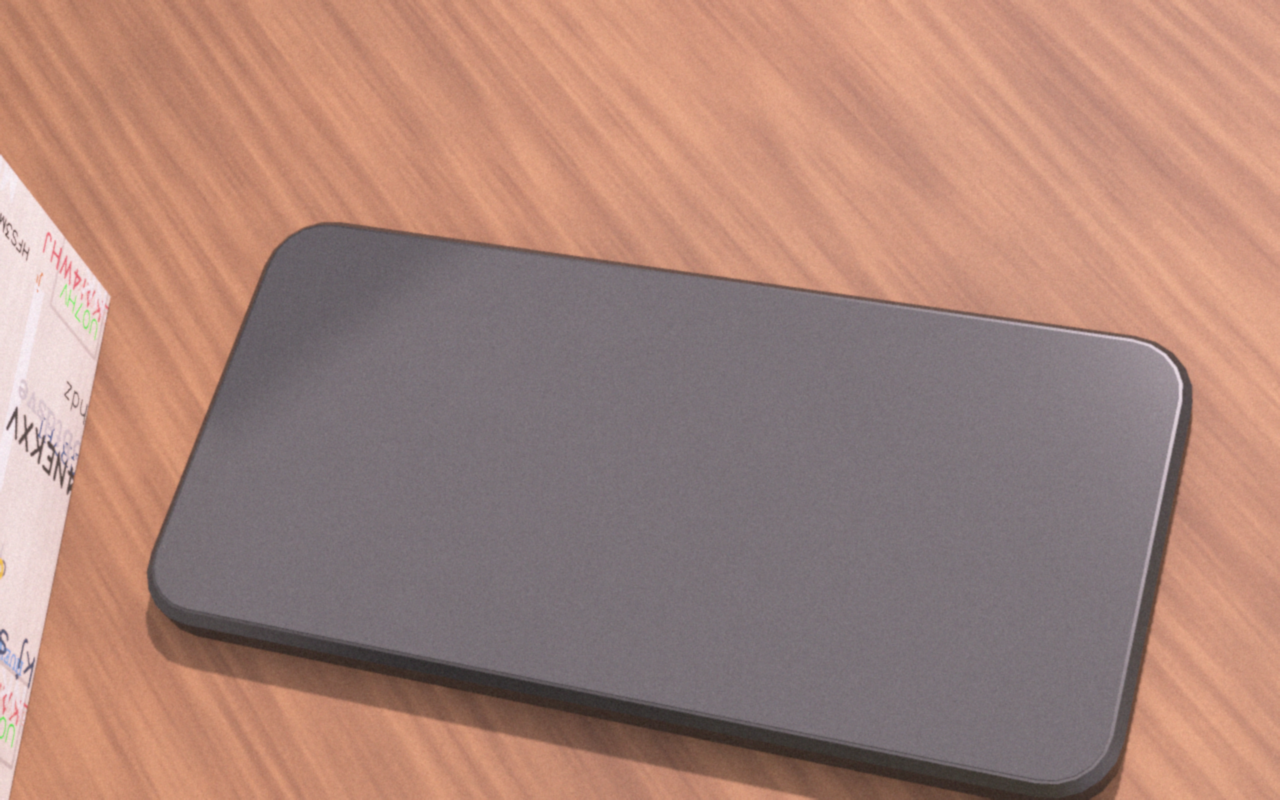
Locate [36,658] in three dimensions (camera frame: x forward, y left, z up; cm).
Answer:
(38.7, 9.7, -4.2)

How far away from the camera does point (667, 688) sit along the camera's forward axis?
1.164 feet

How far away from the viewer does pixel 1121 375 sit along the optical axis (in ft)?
1.194

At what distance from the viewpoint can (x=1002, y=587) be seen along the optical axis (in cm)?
35.2

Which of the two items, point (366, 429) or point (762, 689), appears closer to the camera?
point (762, 689)

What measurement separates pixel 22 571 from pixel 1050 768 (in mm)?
164

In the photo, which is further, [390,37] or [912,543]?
[390,37]

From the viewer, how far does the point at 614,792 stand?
14.08 inches

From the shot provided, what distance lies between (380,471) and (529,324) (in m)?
0.034

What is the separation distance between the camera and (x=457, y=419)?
38.4 centimetres

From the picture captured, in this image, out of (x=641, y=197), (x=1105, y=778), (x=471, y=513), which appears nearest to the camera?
(x=1105, y=778)

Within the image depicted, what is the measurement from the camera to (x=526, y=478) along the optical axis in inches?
14.81

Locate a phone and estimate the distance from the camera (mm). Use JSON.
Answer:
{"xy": [690, 505], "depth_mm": 368}

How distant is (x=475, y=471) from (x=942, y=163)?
0.305ft

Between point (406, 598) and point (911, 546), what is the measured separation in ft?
0.255

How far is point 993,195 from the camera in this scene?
393mm

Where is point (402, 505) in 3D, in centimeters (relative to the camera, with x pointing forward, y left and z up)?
(37.8, 3.7, -1.7)

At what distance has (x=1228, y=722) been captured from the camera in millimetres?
344
